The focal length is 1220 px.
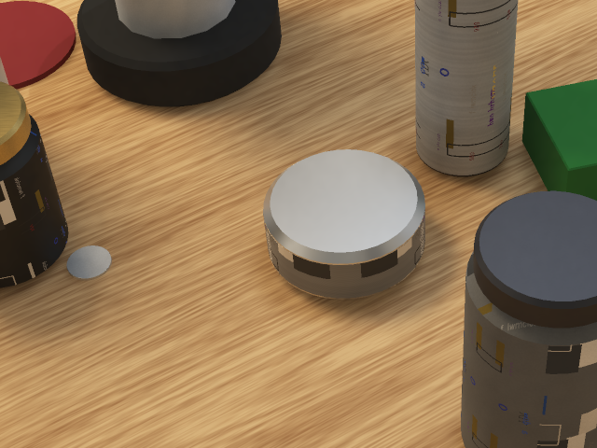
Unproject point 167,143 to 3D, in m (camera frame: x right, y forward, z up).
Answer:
(-0.079, 0.730, 0.048)

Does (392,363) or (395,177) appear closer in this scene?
(392,363)

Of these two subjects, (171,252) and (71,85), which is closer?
(171,252)

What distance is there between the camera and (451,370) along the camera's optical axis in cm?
59.5

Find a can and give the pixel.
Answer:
[345,224]

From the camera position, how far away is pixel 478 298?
480 millimetres

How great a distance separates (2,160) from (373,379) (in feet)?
0.694

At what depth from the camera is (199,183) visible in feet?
2.307

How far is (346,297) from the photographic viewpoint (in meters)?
0.626

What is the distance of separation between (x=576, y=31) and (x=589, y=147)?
0.158m

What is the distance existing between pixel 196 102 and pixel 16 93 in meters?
0.153

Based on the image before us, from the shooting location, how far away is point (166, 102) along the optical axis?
0.746 meters

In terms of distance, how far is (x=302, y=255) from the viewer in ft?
2.013

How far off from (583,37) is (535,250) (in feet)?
1.110

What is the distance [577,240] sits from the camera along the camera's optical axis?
47.4 centimetres

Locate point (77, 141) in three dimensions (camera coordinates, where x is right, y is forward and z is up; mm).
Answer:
(-134, 738, 50)

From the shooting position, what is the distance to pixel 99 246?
2.199 feet

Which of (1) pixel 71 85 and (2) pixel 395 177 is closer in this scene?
(2) pixel 395 177
